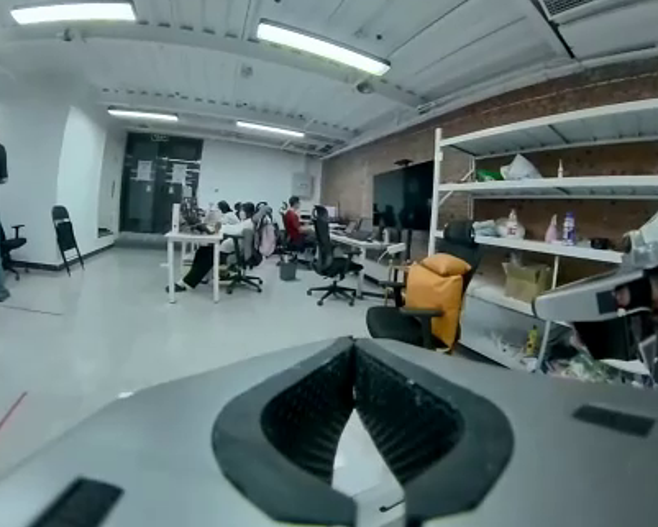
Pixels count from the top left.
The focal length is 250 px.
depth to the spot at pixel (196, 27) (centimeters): 161
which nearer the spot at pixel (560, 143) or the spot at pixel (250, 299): spot at pixel (560, 143)
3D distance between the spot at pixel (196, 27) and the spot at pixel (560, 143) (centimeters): 353
